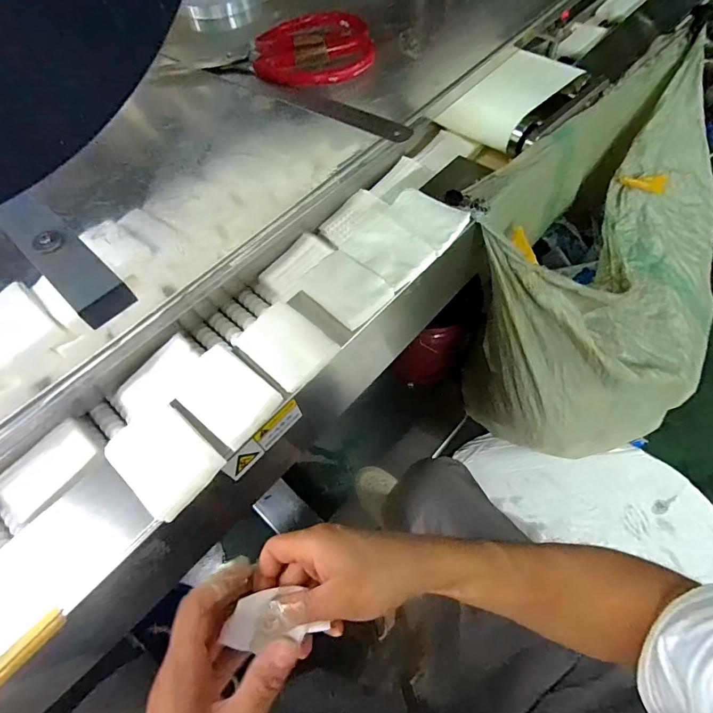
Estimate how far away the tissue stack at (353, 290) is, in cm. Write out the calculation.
Edge pixels: (317, 264), (376, 313)
Physical span: about 9.3 cm
Span in the image = sqrt((376 - 317)^2 + (313 - 264)^2) = 77 px
Focal length: about 420 px
Depth = focal length * physical span / span in the image = 420 * 9.3 / 77 = 50.7 cm
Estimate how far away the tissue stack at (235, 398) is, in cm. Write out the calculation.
Edge pixels: (190, 364), (261, 427)
Physical span: about 10.1 cm
Span in the image = sqrt((261 - 190)^2 + (427 - 364)^2) = 95 px
Depth = focal length * physical span / span in the image = 420 * 10.1 / 95 = 44.7 cm
